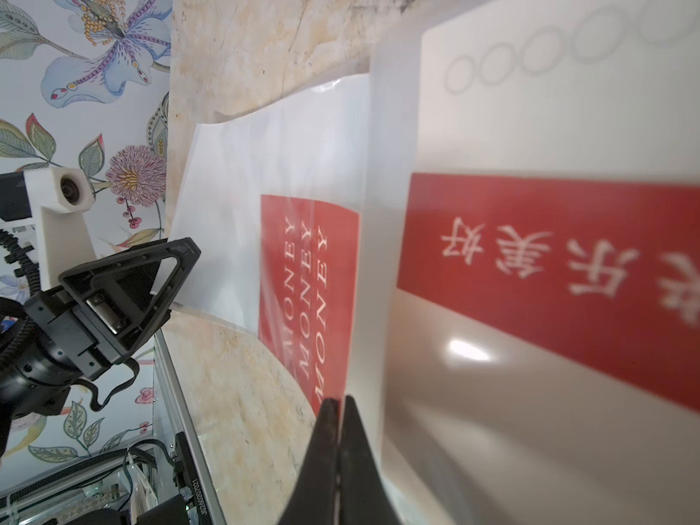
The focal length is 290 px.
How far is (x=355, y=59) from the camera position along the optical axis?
0.131m

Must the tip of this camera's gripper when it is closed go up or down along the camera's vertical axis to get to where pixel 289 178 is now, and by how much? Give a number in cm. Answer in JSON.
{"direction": "up", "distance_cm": 8.9}

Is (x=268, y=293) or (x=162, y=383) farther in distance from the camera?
(x=162, y=383)

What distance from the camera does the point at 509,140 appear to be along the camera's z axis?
0.072 metres

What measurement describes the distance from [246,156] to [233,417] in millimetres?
221

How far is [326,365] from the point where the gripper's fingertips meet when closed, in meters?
0.040

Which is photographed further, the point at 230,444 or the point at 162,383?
the point at 162,383

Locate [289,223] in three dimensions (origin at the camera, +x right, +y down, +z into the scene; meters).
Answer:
(-0.032, -0.019, 0.151)

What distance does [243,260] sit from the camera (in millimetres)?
211

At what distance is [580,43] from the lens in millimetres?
63

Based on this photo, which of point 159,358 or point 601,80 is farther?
point 159,358

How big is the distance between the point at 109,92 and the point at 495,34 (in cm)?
50.7

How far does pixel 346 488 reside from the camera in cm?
6.3

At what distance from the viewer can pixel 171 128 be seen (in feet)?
1.266

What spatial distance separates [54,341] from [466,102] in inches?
9.75

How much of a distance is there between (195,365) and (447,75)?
0.392 metres

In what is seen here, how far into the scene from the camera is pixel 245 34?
208mm

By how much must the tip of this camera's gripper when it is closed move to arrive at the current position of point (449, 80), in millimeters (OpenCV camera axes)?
(32, -96, -13)

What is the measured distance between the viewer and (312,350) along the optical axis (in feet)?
0.476

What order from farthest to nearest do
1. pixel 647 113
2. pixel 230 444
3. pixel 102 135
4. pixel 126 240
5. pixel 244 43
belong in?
pixel 126 240
pixel 102 135
pixel 230 444
pixel 244 43
pixel 647 113

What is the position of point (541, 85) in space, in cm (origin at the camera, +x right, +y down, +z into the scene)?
(4.4, -3.8, 6.8)

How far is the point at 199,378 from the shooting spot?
351 millimetres

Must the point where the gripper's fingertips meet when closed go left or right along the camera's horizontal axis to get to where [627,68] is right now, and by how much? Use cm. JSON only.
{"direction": "right", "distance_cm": 5.9}

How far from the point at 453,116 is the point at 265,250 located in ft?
0.435

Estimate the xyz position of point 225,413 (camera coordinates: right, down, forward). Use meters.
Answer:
(-0.124, 0.139, 0.290)

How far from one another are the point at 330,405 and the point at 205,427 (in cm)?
33.5

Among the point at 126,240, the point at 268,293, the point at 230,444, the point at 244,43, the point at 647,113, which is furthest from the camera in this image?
the point at 126,240
